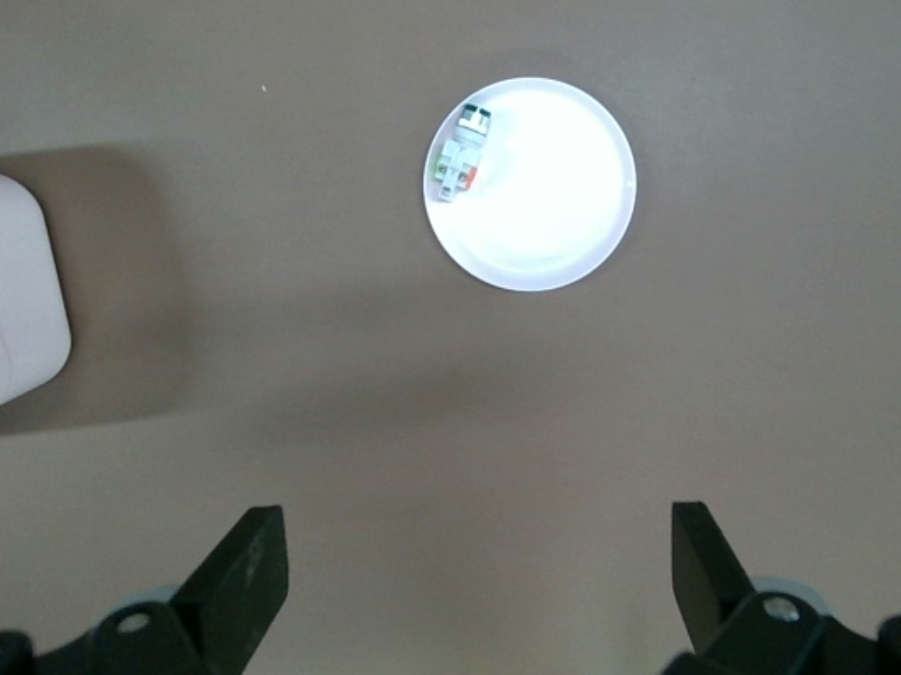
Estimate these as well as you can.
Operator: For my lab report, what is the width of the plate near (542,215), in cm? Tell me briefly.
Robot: The true width of the plate near (542,215) is 18.5 cm.
